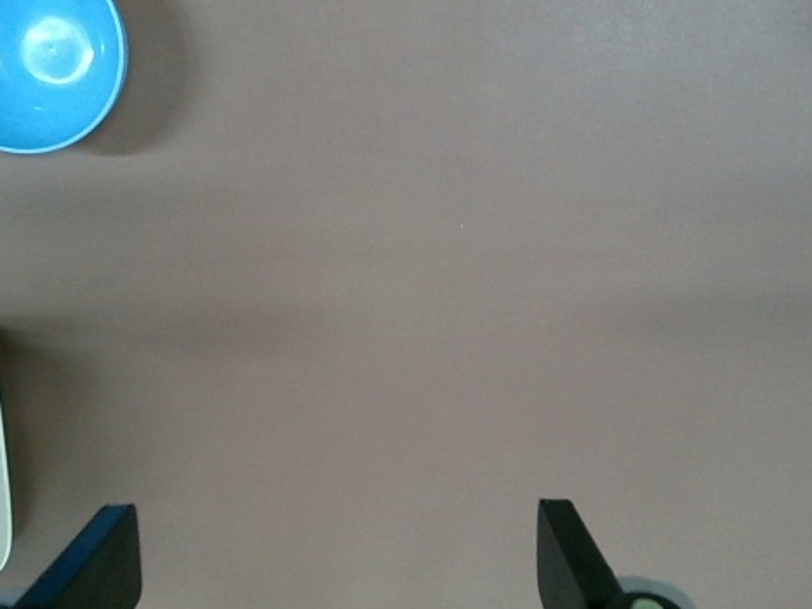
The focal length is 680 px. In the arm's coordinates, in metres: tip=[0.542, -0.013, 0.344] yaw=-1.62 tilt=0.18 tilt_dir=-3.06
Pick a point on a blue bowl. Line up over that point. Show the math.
Blue bowl: at (14, 42)
Going straight down, the gripper lands at: (358, 218)
Offset right in the picture: about -0.232 m
Offset up in the picture: about 0.132 m
Picture right, in the arm's axes = (cos(yaw), sin(yaw)) = (cos(-1.62), sin(-1.62)) = (-0.049, -0.999)
Picture up, in the arm's axes = (-sin(yaw), cos(yaw)) = (0.999, -0.049)
Move = offset right * picture right + offset up * picture up = -0.232 * (-0.049, -0.999) + 0.132 * (0.999, -0.049) = (0.143, 0.225) m
Goal = tip + move = (0.542, -0.013) + (0.143, 0.225) = (0.685, 0.212) m
Distance to move = sqrt(0.143^2 + 0.225^2) = 0.267 m
Lined up before moving (within 0.02 m)? 0.267 >= 0.02, so no
